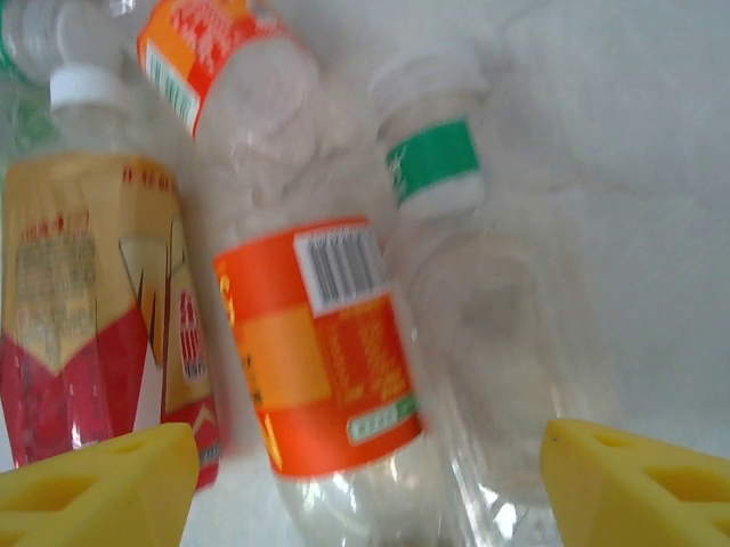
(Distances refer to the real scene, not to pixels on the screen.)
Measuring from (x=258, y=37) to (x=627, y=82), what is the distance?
0.455 feet

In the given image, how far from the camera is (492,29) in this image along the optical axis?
184mm

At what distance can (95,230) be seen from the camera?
0.534 ft

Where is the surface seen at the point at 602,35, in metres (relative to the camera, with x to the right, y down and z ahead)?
(0.094, -0.093, 0.172)

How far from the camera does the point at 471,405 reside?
17.8cm

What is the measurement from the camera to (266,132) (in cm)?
16.6

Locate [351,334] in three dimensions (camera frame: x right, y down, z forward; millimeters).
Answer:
(-2, 18, 138)

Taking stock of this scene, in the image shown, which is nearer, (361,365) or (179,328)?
(361,365)

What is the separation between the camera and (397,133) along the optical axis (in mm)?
149

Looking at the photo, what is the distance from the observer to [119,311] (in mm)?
161

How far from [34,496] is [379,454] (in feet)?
0.293

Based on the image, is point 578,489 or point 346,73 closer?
point 578,489

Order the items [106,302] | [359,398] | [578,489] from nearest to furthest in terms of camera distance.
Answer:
[578,489]
[359,398]
[106,302]

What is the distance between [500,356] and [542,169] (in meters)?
0.075

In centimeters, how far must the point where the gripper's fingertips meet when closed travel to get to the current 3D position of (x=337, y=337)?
4.7

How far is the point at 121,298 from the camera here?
16.3 cm

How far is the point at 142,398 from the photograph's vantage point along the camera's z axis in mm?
161

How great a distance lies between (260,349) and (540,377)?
0.107 m

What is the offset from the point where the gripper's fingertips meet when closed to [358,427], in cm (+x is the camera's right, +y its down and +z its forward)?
(-0.2, 1.1, 4.2)

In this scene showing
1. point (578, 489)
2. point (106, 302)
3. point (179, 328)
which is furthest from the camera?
point (179, 328)

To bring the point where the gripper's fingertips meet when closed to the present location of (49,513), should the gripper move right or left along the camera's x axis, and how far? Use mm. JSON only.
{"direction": "left", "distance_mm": 43}

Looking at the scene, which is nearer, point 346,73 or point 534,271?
point 534,271

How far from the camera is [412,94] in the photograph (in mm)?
145

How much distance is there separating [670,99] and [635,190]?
36 mm

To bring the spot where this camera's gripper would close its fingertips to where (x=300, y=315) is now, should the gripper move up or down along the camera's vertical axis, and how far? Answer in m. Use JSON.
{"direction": "up", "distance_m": 0.023}

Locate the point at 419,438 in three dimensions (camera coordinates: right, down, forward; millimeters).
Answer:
(20, 54, 149)

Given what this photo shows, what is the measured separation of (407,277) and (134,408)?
0.375 feet
